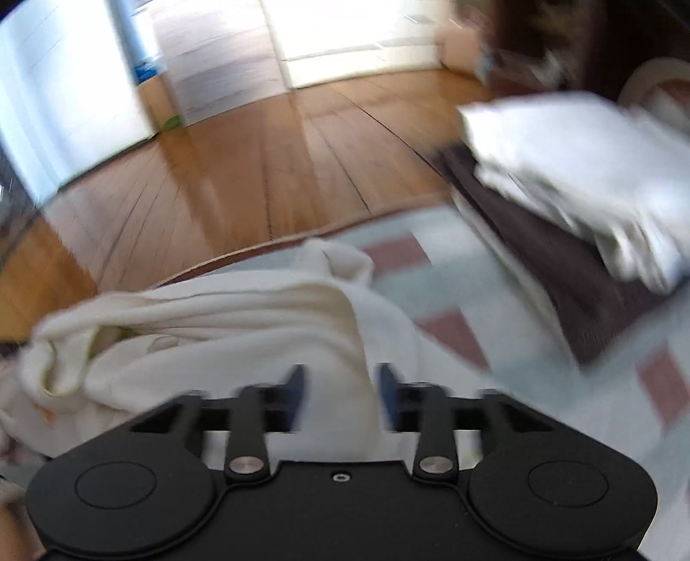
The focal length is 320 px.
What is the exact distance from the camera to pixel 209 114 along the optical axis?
3.460ft

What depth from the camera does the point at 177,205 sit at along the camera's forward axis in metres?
0.53

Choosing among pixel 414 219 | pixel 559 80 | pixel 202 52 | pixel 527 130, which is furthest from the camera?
pixel 202 52

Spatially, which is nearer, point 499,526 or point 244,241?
point 499,526

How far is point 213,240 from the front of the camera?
0.42 m

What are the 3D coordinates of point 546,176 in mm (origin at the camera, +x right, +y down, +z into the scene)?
(155, -95, 193)

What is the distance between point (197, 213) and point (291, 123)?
1.351 feet

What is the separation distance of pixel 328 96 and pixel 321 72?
340 millimetres

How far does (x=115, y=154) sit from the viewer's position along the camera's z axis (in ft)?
3.58

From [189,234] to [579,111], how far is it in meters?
0.56

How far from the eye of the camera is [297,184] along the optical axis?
0.48 m

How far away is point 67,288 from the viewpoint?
441 mm

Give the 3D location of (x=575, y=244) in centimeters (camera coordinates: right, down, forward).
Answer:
(17.5, -4.3, 19.0)

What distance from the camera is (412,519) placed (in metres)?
0.04

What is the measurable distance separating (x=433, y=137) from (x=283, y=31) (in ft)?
3.00

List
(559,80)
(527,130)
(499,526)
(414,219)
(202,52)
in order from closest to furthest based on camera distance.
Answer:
(499,526) < (527,130) < (414,219) < (559,80) < (202,52)

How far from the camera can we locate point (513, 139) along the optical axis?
0.22 metres

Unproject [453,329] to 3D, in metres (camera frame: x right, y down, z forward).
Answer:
(0.097, 0.024, 0.266)

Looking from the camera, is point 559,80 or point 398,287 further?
point 559,80

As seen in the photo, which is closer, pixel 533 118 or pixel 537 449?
pixel 537 449

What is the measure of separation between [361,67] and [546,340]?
1.31m

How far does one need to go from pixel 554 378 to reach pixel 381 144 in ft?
1.61

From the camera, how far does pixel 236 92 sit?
102.4 centimetres
